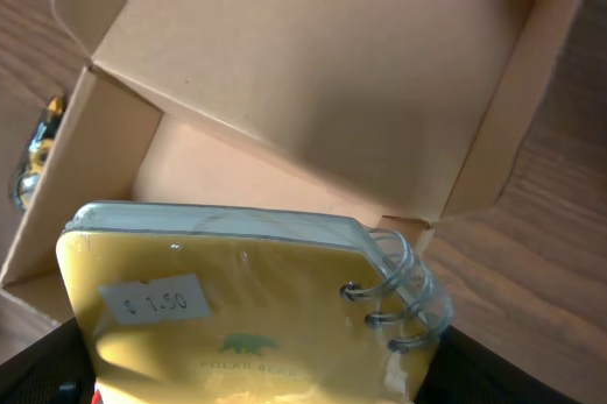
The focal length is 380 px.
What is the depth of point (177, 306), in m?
0.077
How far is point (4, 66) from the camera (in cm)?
31.3
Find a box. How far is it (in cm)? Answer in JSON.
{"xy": [346, 106], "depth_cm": 18.1}
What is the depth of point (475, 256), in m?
0.261
